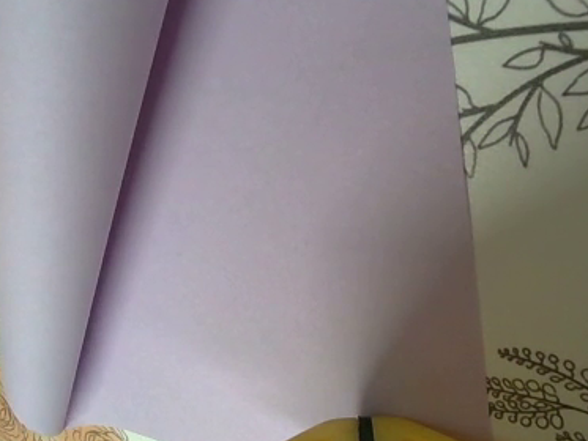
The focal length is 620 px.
The z-distance from the camera to the point at (539, 416) is 7.5 centimetres.
distance from the point at (539, 416) to the point at (456, 254) is roughly 2.4 centimetres
Of the two, the point at (456, 254) and the point at (216, 285), the one nearest the camera is the point at (456, 254).
Comparing the point at (128, 246) and the point at (424, 66), the smaller distance from the camera belongs to the point at (424, 66).
Measured point to point, the point at (128, 246) and the point at (424, 66) are 6.1 centimetres apart.
